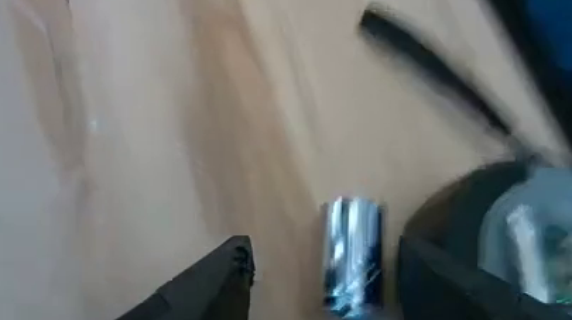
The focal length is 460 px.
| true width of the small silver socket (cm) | 1.4 |
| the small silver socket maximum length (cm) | 2.9 |
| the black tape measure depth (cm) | 10.4 |
